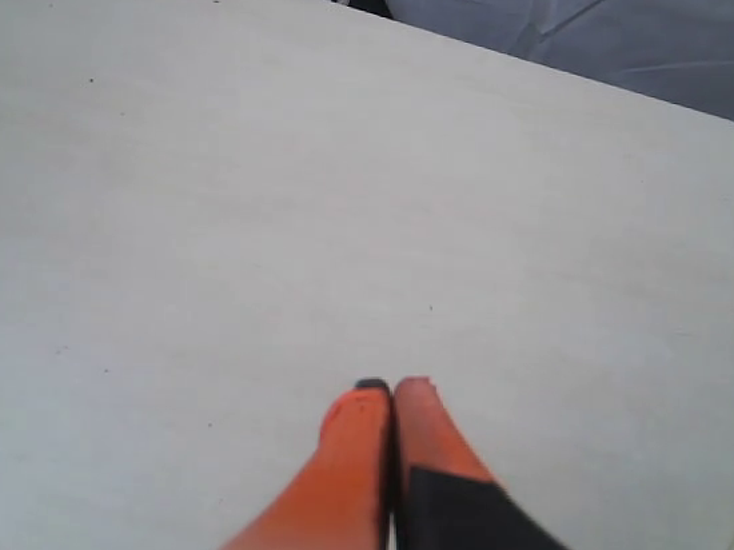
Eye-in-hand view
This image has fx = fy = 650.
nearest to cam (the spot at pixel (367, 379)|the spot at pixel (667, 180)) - the spot at pixel (367, 379)
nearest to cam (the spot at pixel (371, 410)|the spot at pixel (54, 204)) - the spot at pixel (371, 410)
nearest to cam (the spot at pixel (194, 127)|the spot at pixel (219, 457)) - the spot at pixel (219, 457)
